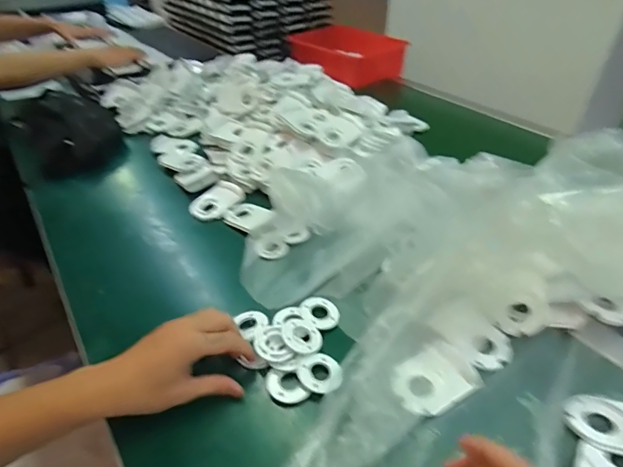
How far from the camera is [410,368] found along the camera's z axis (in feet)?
1.34

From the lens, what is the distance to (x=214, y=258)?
54.3cm

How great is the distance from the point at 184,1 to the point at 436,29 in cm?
98.6

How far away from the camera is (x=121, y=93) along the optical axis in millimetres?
972

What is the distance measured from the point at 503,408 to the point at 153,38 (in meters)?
1.51

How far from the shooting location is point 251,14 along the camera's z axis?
1.19 m

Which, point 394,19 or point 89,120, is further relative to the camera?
point 394,19

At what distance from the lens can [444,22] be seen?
1.64 m

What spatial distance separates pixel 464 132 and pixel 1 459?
4.140 ft

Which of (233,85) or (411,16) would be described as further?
(411,16)

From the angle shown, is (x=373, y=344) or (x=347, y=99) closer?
(x=373, y=344)

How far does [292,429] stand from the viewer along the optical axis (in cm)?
37.4

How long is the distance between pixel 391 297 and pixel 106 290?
34.8 centimetres

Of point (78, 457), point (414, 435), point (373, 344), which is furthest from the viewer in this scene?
point (78, 457)

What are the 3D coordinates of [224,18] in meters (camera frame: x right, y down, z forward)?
(-0.252, -0.625, 1.186)

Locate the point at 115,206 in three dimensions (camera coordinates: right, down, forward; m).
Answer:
(-0.330, -0.046, 0.684)

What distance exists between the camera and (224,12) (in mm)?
1175

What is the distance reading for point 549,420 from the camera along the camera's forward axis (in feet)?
1.23

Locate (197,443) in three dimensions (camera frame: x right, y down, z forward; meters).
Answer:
(-0.104, 0.192, 0.368)

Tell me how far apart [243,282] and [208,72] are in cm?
73.8

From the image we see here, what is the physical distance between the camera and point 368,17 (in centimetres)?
153.1

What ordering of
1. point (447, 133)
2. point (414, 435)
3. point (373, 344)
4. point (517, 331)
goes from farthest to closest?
point (447, 133) → point (517, 331) → point (373, 344) → point (414, 435)

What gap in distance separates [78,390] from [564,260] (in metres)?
0.51
